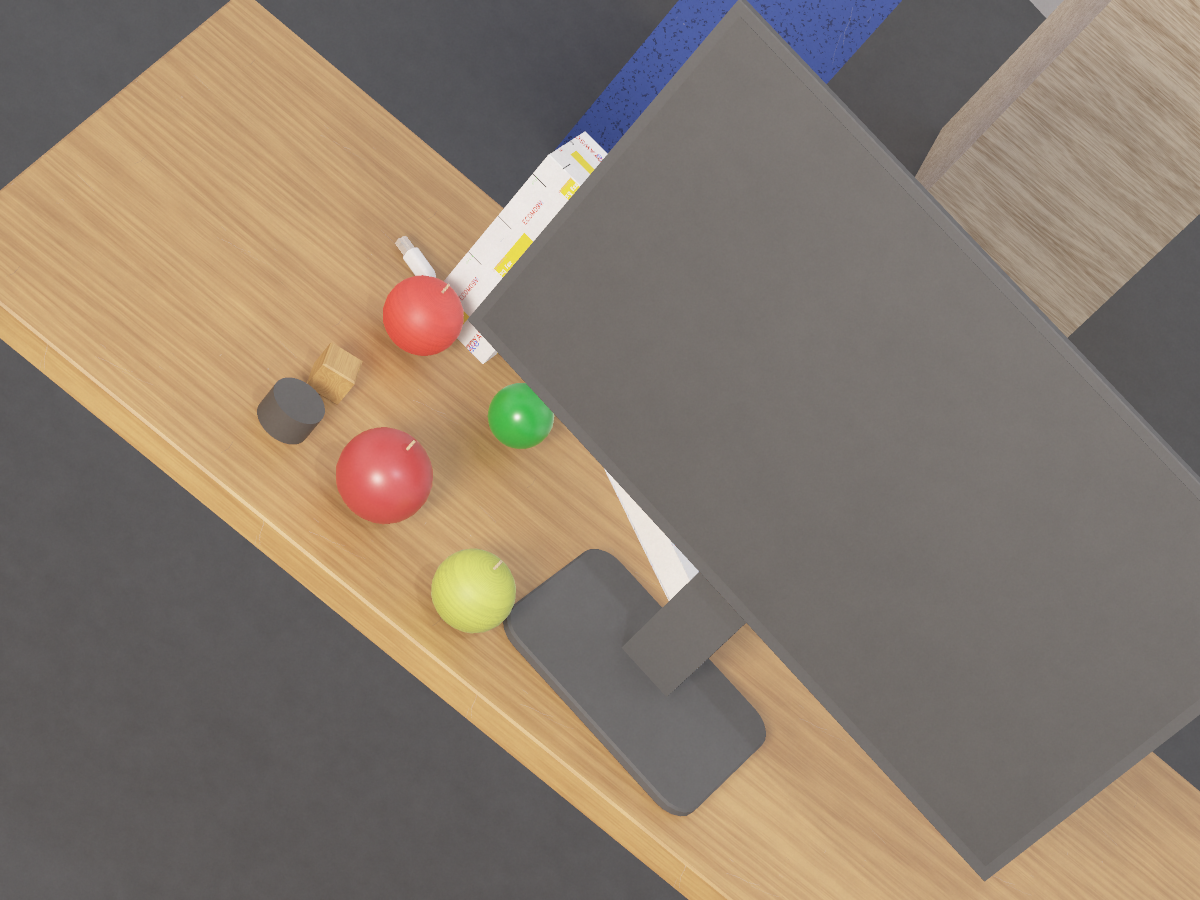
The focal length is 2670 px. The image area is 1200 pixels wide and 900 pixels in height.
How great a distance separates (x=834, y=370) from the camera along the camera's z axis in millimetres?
2000

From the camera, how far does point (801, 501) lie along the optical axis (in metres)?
2.055

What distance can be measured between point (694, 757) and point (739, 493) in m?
0.236

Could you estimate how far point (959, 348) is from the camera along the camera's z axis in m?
1.942

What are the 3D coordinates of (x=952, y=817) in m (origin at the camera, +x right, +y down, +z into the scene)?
(0.275, 0.287, 2.086)

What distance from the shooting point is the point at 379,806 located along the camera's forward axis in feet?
9.550

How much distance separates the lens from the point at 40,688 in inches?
107.89

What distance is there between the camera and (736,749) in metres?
2.207

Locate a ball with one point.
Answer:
(519, 417)

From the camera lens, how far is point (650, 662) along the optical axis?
2193 mm

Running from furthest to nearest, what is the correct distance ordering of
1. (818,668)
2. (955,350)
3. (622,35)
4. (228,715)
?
(622,35), (228,715), (818,668), (955,350)

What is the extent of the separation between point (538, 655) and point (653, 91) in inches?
70.60

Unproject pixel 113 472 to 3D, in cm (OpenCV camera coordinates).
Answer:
(-54.4, 2.5, 298.9)

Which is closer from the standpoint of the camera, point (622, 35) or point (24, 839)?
point (24, 839)

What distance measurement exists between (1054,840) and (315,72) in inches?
38.25

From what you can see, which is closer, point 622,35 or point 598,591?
point 598,591

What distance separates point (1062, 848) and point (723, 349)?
647mm

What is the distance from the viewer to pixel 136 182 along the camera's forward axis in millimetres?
2227

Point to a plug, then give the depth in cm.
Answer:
(414, 258), 236.2 cm
